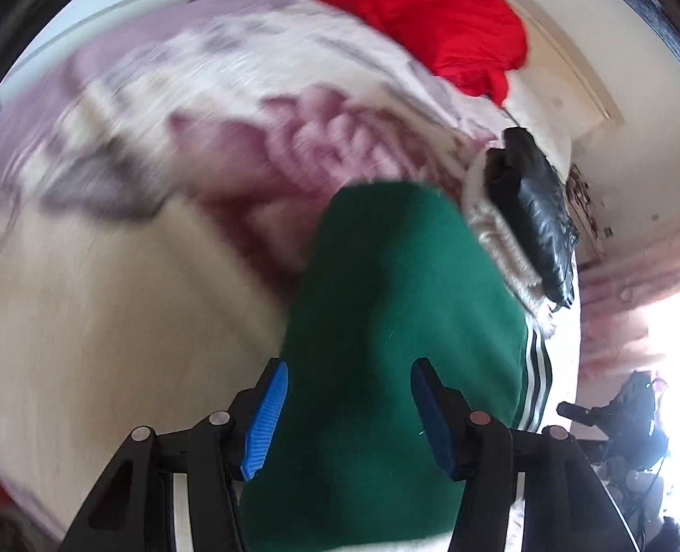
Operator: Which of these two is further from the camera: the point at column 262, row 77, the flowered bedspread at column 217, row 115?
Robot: The point at column 262, row 77.
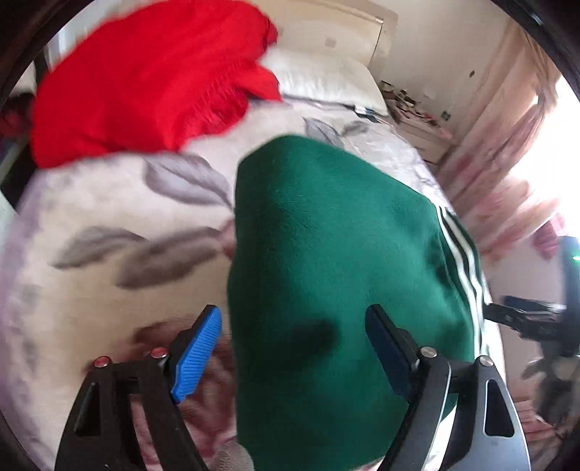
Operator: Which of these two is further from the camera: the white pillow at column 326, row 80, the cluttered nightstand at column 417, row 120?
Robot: The cluttered nightstand.
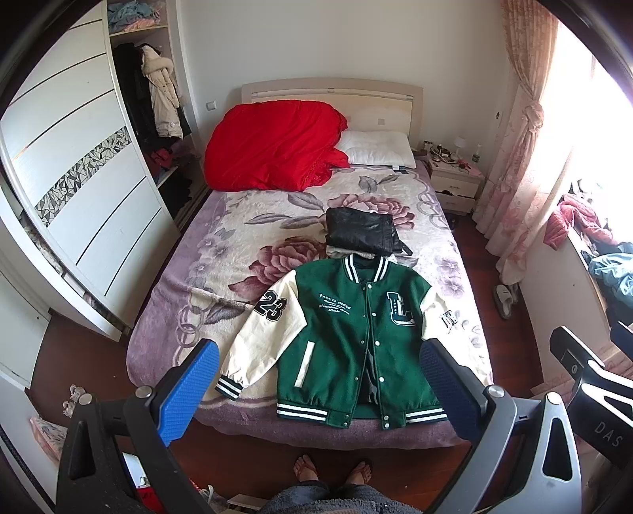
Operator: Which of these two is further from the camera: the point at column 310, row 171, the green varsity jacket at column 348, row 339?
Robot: The point at column 310, row 171.
